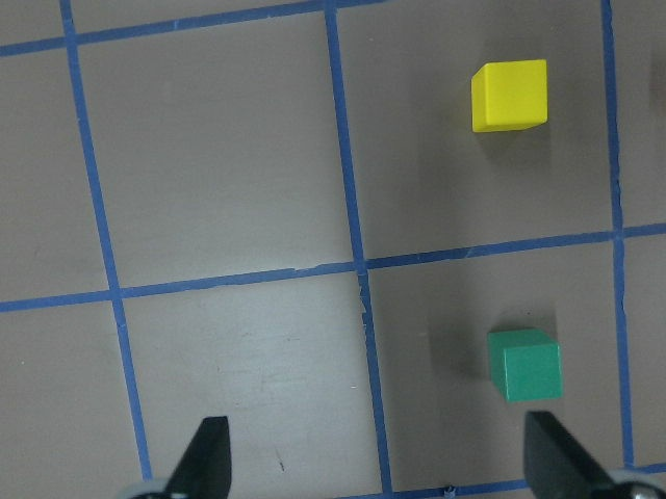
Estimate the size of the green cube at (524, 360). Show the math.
True size ≈ 6.4 cm
Edge pixels: (522, 329), (528, 400)
Size in the image = √((528 − 522)² + (400 − 329)²) = 71 px
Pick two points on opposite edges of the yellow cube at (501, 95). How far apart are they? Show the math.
True size ≈ 6.0 cm
Edge pixels: (472, 97), (547, 93)
Size in the image = √((547 − 472)² + (97 − 93)²) = 75 px
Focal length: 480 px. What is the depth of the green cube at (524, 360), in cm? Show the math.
Depth = focal length × true size / size in the image = 480 × 6.4 / 71 = 43.3 cm
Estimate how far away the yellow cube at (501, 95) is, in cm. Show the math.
Depth = focal length × true size / size in the image = 480 × 6.0 / 75 = 38.4 cm
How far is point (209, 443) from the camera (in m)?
0.128
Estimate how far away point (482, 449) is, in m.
0.478
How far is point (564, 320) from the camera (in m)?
0.459
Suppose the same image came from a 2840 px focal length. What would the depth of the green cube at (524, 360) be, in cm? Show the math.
Depth = focal length × true size / size in the image = 2840 × 6.4 / 71 = 256.0 cm
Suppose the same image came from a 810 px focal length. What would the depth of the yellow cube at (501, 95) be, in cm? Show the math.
Depth = focal length × true size / size in the image = 810 × 6.0 / 75 = 64.8 cm
